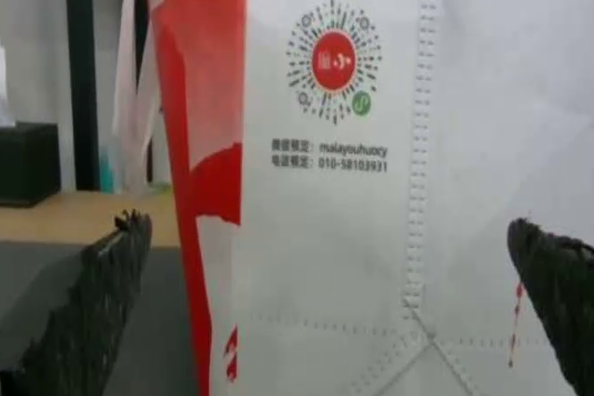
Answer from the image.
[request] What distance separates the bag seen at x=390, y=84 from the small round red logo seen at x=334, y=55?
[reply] My estimate is 0.03 m.
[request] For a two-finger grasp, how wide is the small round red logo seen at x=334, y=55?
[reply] Roughly 0.02 m.
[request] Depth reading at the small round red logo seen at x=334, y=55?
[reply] The depth is 0.21 m.
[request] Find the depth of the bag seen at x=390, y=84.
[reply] I'd estimate 0.21 m.
